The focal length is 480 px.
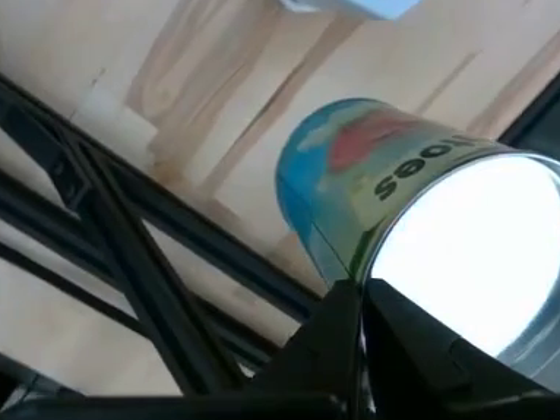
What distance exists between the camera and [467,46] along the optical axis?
0.32 m

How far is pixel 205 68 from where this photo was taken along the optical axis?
0.32 m

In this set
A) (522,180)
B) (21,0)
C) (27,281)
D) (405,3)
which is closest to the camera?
(522,180)

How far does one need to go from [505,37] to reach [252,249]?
236mm

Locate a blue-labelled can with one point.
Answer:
(430,229)

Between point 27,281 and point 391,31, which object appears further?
point 27,281

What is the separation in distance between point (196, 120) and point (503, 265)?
241 mm

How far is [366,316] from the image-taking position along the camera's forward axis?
0.296 feet

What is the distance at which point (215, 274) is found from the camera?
0.36 m

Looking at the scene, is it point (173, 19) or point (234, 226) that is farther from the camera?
point (234, 226)

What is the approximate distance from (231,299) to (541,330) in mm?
265

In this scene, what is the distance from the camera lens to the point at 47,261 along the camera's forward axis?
35.0cm

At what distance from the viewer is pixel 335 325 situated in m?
0.08

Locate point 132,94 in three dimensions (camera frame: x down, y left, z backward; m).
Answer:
(-0.075, 0.096, -0.318)

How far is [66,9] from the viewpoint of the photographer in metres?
0.30

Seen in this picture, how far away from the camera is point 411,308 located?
3.37 inches

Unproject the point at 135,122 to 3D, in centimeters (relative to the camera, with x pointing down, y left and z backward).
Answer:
(-5.8, 9.6, -32.4)

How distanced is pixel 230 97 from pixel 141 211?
0.10 m
